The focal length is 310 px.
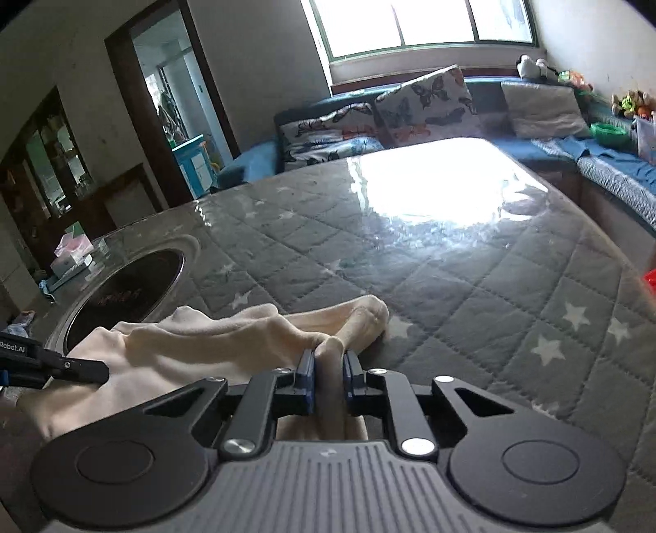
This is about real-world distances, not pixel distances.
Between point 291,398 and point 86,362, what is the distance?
203mm

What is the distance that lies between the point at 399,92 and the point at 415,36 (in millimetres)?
1097

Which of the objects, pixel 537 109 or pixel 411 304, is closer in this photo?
pixel 411 304

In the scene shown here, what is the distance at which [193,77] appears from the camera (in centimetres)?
297.2

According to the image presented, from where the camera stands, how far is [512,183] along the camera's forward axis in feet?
1.02

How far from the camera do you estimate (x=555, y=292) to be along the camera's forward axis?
0.17 m

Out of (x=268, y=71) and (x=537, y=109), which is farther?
(x=268, y=71)

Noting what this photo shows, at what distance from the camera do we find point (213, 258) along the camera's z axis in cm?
35.4

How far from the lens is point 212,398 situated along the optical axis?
80 mm

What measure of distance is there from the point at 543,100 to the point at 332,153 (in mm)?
1474

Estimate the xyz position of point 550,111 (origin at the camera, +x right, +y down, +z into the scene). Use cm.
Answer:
(142.2, -112.6, 130.5)

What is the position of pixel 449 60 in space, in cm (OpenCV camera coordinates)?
(100.3, -190.1, 186.0)

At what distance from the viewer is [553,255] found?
19.9 centimetres

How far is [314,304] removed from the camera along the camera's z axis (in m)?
0.23

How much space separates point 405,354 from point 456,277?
0.261ft

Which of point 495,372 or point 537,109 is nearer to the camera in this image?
point 495,372

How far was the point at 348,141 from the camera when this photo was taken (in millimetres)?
1598

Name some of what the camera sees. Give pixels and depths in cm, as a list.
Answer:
- cream garment (229,340): 18.5 cm
